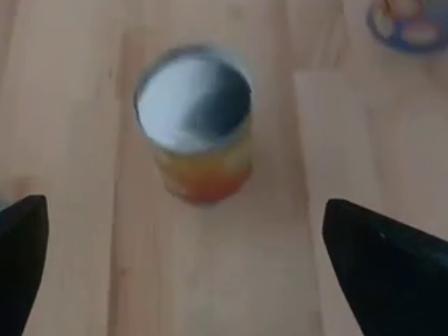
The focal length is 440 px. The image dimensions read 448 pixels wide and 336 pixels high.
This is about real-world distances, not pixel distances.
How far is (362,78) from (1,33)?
321mm

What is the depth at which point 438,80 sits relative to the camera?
1.148ft

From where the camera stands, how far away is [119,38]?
377 mm

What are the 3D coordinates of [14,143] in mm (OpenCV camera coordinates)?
(-173, -21, 344)

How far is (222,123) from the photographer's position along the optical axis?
0.784 feet

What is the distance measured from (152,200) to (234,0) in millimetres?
192

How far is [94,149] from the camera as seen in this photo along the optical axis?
1.114 feet

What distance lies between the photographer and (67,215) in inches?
12.60

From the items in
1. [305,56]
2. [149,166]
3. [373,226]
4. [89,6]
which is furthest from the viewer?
[89,6]

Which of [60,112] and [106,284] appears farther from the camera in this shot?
[60,112]

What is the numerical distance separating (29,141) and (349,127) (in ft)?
0.818

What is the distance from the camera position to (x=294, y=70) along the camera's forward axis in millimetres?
358

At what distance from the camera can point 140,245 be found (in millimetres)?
310

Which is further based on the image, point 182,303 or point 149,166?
point 149,166

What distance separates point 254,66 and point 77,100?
0.149 m

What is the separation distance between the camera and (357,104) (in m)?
0.345

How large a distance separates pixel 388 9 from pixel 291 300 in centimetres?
21.6

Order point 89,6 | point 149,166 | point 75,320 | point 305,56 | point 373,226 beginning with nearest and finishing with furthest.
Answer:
point 373,226 → point 75,320 → point 149,166 → point 305,56 → point 89,6

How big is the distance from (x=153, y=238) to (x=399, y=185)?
172 millimetres

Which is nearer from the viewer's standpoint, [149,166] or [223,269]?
[223,269]

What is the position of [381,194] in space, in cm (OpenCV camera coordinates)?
(10.5, 1.7, 31.9)

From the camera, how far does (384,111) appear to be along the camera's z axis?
34.2 cm

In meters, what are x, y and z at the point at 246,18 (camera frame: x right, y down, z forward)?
(0.018, -0.128, 0.378)
